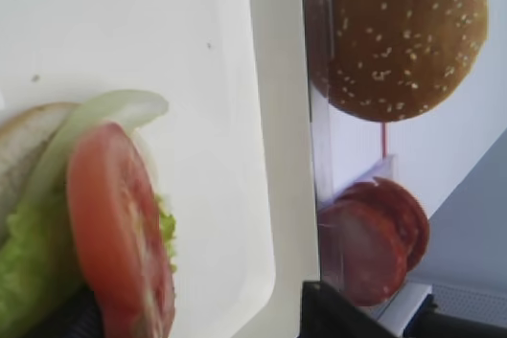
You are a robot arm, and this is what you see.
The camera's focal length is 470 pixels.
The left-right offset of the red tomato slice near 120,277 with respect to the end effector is 2.0 cm to the left.
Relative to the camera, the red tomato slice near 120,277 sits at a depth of 10.6 cm.
